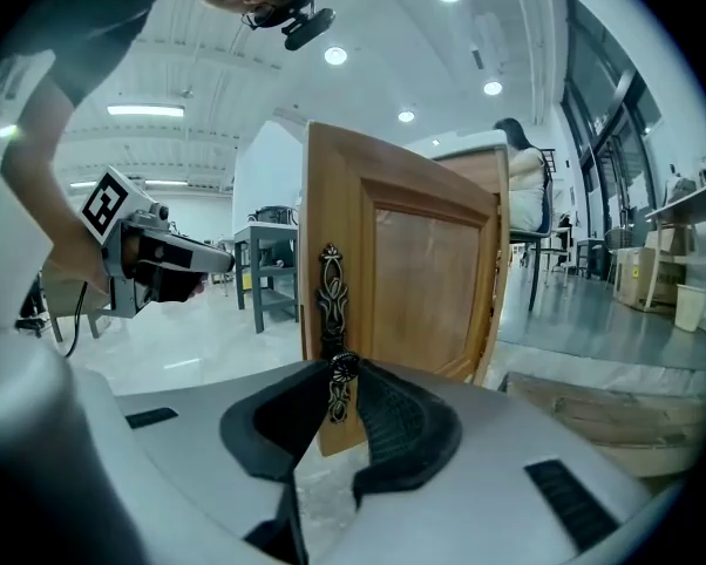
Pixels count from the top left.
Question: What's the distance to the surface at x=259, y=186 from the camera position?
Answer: Roughly 3.02 meters

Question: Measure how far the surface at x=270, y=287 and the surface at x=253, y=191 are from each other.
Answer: Roughly 2.39 meters

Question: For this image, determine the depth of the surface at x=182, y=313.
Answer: Roughly 1.36 meters

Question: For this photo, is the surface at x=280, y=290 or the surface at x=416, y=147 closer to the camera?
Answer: The surface at x=280, y=290

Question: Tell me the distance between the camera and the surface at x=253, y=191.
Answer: Roughly 2.92 meters

